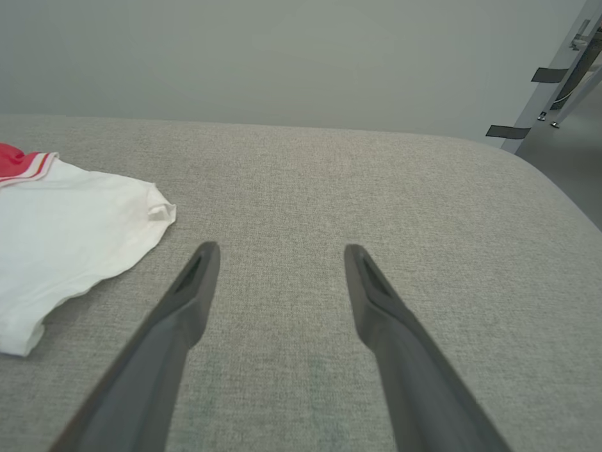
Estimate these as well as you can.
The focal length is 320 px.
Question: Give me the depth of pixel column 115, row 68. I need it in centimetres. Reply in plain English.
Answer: About 45.8cm from the camera.

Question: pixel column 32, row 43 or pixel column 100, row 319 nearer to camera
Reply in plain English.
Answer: It's pixel column 100, row 319.

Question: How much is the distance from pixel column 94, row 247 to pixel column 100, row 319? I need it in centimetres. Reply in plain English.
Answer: roughly 4.4cm

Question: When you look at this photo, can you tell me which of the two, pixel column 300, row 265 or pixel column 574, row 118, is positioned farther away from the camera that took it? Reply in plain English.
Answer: I think pixel column 574, row 118.

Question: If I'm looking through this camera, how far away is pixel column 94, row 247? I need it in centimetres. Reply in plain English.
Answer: It's about 16.8cm away.

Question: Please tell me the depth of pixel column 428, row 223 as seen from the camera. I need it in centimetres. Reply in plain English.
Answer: About 23.6cm.

